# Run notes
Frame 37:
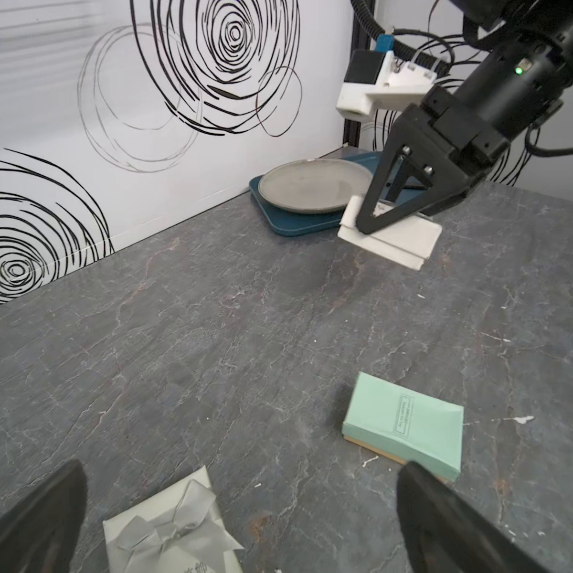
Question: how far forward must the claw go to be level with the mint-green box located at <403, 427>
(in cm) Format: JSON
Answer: {"value_cm": 11.2}

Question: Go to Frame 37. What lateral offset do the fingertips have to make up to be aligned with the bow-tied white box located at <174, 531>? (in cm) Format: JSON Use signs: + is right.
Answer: {"right_cm": -4.3}

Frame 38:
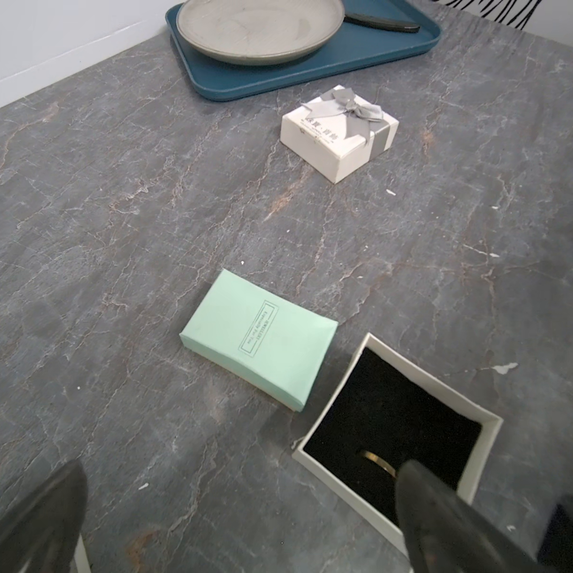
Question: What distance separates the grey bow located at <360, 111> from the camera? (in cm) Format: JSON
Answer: {"value_cm": 29.0}

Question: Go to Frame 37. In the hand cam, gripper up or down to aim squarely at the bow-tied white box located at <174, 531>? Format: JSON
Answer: {"value": "down"}

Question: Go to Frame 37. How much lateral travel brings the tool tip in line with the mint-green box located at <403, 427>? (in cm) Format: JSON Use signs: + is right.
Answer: {"right_cm": 12.3}

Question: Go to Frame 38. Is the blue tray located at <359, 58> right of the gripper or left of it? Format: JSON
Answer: {"value": "right"}

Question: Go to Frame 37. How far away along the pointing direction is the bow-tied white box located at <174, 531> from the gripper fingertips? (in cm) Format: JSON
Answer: {"value_cm": 5.2}

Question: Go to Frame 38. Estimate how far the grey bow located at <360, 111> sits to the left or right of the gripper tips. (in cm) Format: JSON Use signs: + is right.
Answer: {"right_cm": 10.6}

